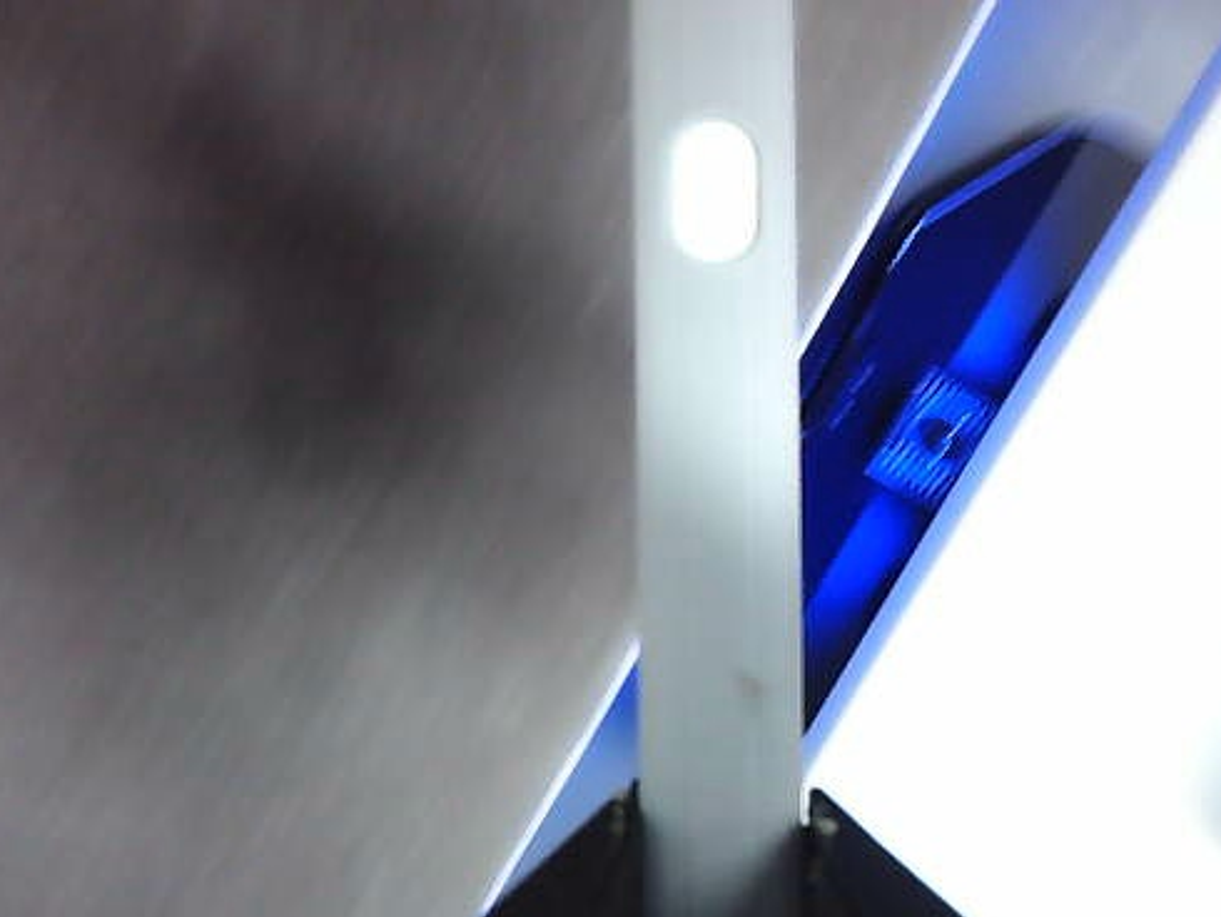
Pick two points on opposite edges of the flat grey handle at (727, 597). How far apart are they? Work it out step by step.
Actual span ≈ 1.6 cm
Edge pixels: (641, 598), (801, 597)
Apparent span = sqrt((801 - 641)^2 + (598 - 597)^2) = 160 px
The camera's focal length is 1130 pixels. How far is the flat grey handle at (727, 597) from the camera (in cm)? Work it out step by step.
Depth = focal length * actual span / apparent span = 1130 * 1.6 / 160 = 11.3 cm
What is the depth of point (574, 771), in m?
0.259
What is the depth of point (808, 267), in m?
0.246
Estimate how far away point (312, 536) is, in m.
0.249
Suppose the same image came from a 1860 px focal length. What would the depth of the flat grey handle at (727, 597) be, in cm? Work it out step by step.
Depth = focal length * actual span / apparent span = 1860 * 1.6 / 160 = 18.6 cm
